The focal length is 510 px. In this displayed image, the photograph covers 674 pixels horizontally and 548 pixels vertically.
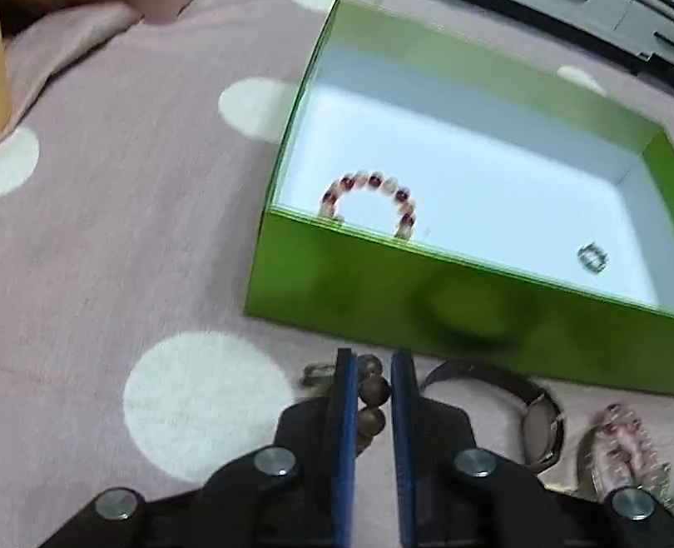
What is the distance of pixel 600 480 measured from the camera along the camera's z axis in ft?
0.708

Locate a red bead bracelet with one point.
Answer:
[372,196]

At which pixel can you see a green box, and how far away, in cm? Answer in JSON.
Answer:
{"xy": [480, 309], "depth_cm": 20.7}

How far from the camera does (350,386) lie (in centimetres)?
10.3

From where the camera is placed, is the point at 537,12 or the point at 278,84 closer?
the point at 278,84

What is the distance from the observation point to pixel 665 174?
32.4 cm

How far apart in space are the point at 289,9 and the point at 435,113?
0.588 ft

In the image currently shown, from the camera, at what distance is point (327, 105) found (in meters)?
0.340

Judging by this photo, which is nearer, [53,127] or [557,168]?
[53,127]

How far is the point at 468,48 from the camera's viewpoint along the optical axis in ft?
1.029

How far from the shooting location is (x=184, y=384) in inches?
8.08

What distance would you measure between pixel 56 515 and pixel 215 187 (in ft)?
0.610

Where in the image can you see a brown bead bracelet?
[372,405]

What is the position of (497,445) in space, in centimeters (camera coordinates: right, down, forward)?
(7.4, 8.2, 22.4)

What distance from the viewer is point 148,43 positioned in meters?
0.338

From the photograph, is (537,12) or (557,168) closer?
(557,168)

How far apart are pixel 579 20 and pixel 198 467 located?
209.9 centimetres

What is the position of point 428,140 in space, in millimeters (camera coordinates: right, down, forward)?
(63, -93, 346)

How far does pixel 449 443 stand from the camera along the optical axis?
0.276 ft

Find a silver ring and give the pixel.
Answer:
[592,256]

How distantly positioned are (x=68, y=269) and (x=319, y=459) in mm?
189
